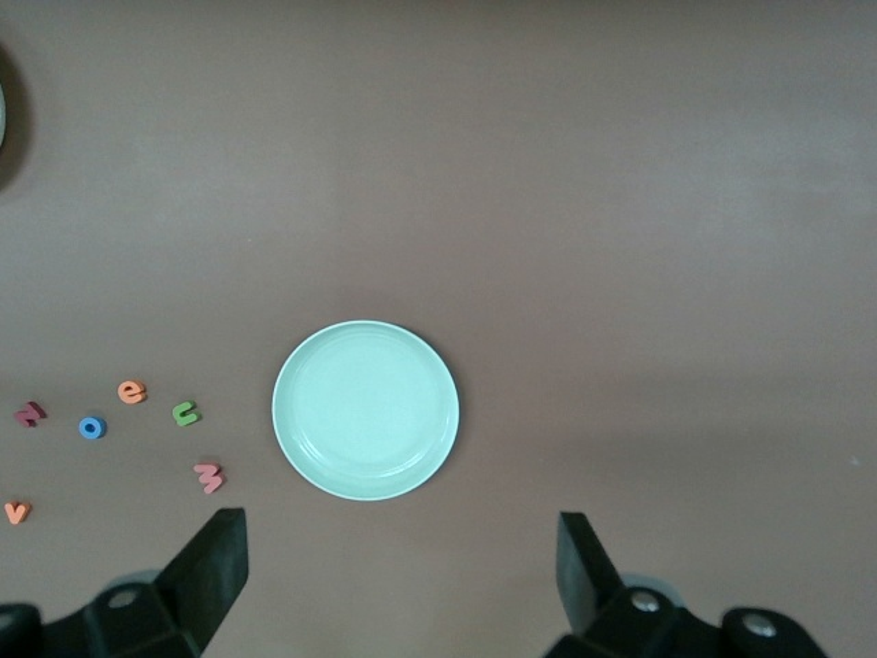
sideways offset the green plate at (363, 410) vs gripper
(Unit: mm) left 71 millimetres
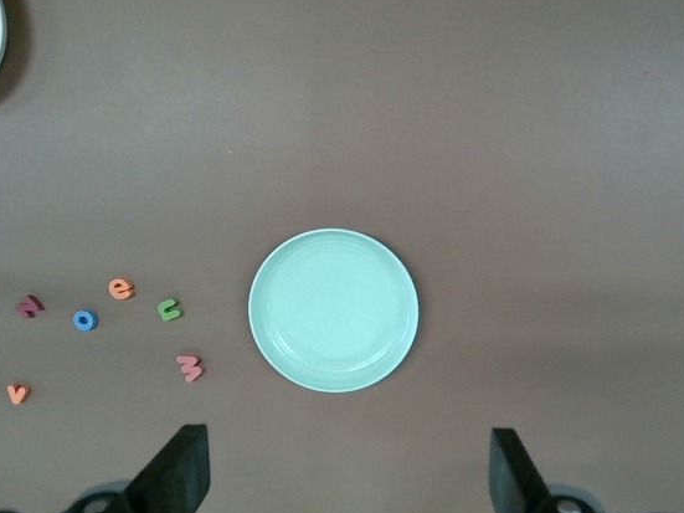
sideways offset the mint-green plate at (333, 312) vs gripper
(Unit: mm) left 48 millimetres
